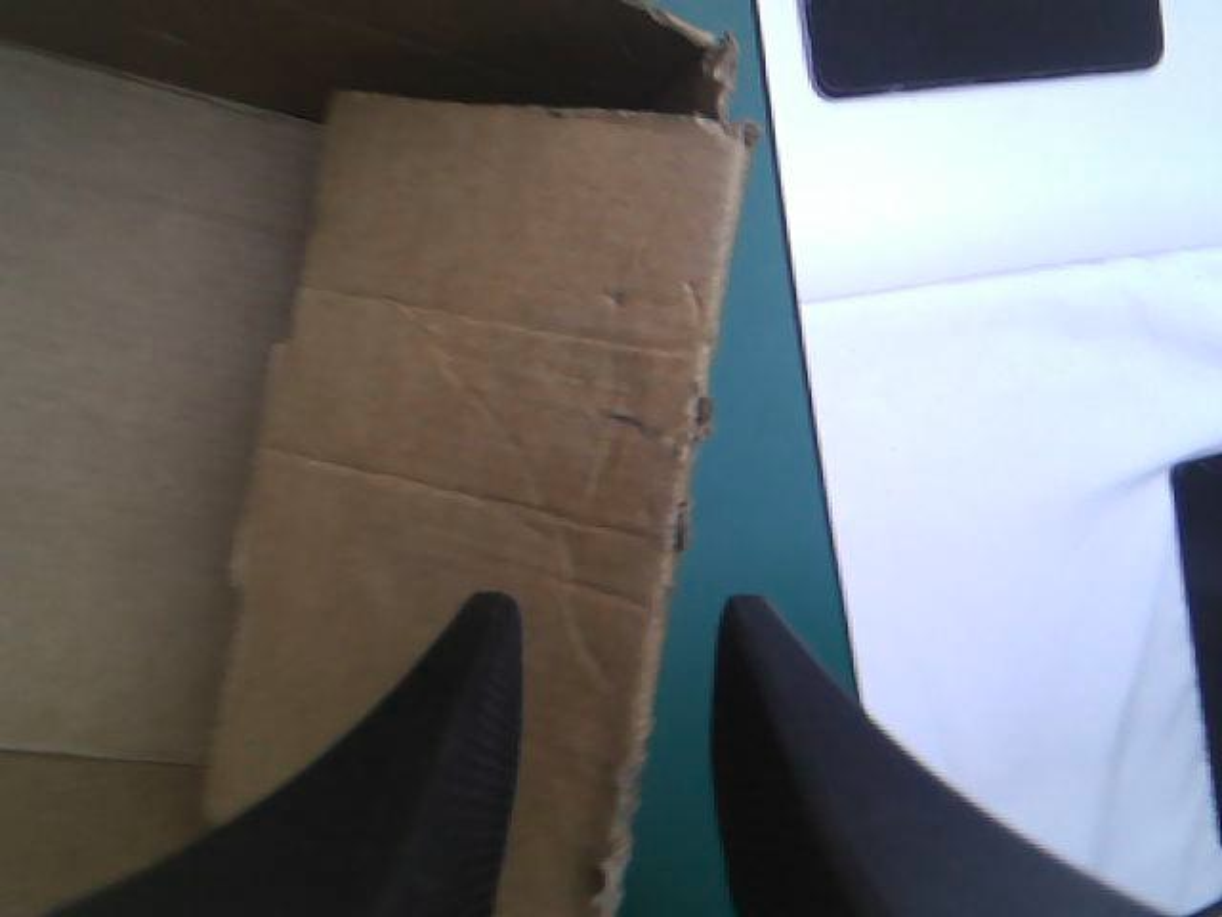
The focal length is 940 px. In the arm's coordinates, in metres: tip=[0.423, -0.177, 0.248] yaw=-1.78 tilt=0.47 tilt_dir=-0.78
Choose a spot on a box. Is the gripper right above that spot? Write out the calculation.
Box: pixel (468, 272)
Spot straight below the gripper: (516, 575)
Error right in the image ≈ -0.010 m
Error up in the image ≈ 0.065 m
Image right, in the arm's axes = (cos(yaw), sin(yaw)) = (cos(-1.78), sin(-1.78)) = (-0.208, -0.978)
Image up, in the arm's axes = (-sin(yaw), cos(yaw)) = (0.978, -0.208)
Move = error right * image right + error up * image up = -0.010 * (-0.208, -0.978) + 0.065 * (0.978, -0.208) = (0.066, -0.004) m
Goal = tip + move = (0.423, -0.177) + (0.066, -0.004) = (0.489, -0.181) m
Length of the move = sqrt(0.066^2 + (-0.004)^2) = 0.066 m
Lined up (within 0.02 m)? 0.066 >= 0.02, so no
